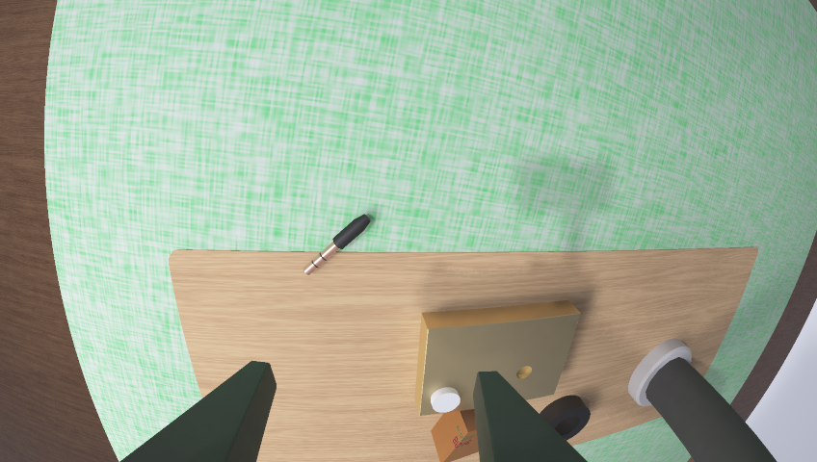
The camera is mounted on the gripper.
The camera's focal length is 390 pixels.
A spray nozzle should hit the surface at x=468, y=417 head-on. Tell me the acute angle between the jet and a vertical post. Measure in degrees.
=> 90
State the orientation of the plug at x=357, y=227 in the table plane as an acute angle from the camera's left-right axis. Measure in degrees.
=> 40
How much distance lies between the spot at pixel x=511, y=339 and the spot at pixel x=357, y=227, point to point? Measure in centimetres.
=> 14.5
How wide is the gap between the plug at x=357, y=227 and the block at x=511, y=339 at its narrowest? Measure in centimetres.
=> 7.9
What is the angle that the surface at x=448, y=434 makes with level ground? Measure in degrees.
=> 90
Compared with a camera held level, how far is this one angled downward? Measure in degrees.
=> 67
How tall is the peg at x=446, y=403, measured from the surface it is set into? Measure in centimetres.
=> 0.7
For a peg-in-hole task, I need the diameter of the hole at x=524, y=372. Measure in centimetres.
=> 1.4
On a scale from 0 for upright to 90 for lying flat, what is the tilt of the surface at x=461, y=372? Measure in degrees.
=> 90
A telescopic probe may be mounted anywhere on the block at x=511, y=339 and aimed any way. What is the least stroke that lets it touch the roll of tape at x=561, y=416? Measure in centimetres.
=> 4.1
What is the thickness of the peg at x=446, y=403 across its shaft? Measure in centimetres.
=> 2.3
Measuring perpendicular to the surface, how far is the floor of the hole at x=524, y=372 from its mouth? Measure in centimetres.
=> 0.6
